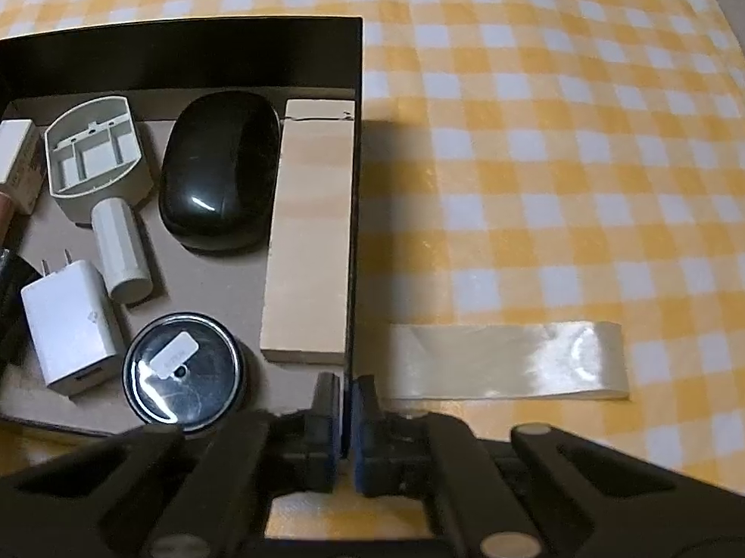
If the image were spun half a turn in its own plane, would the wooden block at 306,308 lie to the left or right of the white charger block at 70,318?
left
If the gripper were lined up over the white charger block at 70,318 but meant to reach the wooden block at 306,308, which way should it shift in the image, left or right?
right
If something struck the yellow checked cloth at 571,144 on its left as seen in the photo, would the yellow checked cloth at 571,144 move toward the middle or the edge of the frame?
the edge
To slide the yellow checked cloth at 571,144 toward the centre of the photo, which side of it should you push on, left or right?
right
